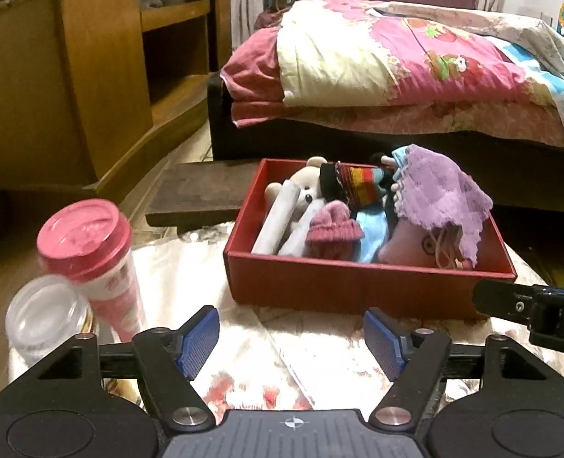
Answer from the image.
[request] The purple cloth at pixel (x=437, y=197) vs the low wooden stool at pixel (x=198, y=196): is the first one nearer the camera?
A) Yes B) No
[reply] A
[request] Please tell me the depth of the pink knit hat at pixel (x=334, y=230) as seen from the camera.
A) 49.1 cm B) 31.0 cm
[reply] B
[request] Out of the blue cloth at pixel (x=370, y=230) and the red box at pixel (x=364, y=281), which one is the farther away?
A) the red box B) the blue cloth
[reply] B
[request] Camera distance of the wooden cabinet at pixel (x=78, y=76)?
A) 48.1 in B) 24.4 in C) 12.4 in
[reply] B
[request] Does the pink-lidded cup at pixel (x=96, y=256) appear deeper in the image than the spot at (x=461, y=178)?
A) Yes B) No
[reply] B
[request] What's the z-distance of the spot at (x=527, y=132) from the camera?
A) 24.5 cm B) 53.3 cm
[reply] B
